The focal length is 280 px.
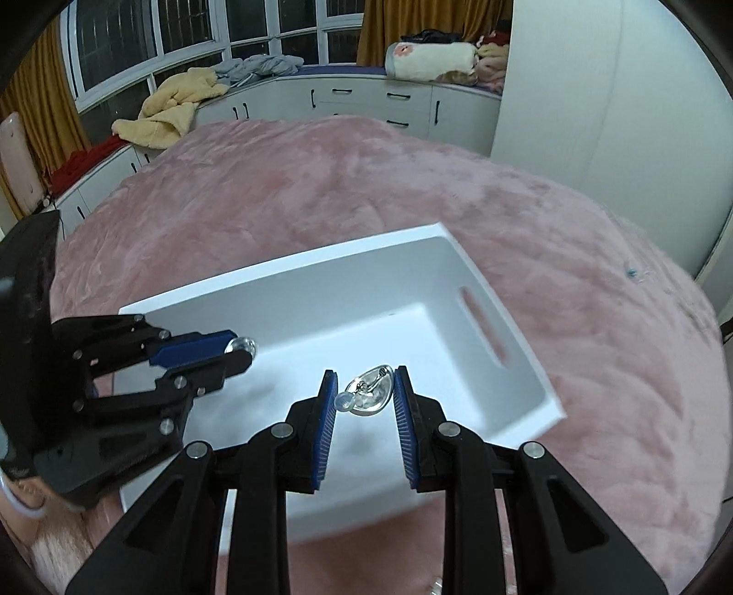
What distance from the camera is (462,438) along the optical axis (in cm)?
7.4

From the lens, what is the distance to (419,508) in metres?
0.18

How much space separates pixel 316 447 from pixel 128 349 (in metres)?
0.14

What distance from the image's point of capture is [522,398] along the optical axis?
17.7 centimetres

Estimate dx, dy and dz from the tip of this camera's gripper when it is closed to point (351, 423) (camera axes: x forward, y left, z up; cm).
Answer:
(10.2, 1.4, -6.7)

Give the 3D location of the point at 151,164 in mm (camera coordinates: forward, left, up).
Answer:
(642, 714, 468)

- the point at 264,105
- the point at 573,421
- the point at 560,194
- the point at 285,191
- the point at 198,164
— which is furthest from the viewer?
the point at 264,105

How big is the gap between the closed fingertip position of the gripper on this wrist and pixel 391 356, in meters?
0.14

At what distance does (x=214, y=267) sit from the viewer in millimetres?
307

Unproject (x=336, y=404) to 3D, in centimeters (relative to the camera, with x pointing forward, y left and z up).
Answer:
(10.9, 1.2, -4.1)

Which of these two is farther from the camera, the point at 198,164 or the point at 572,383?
the point at 198,164

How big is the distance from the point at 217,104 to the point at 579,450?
1.89 meters

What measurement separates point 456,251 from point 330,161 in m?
0.33

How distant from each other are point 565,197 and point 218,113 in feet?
5.50

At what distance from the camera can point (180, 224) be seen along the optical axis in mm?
329

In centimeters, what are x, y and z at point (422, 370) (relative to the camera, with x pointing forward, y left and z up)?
(26.2, -5.4, -6.3)

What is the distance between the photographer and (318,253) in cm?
20.7

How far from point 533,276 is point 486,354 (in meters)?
0.17

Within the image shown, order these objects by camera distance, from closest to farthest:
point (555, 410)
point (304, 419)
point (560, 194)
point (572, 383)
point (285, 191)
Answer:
point (304, 419) → point (555, 410) → point (572, 383) → point (285, 191) → point (560, 194)

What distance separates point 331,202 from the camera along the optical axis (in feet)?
1.27

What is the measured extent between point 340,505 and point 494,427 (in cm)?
15.9

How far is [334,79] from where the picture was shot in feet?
4.06

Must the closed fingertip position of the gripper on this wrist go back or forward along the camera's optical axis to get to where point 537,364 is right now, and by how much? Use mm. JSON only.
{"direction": "forward", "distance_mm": 35}

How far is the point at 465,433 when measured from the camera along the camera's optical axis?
76mm

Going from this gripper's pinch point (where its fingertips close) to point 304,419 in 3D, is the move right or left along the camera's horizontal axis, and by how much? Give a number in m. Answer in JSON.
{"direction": "left", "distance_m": 0.022}

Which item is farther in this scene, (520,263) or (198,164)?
(198,164)

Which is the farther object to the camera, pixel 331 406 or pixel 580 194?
pixel 580 194
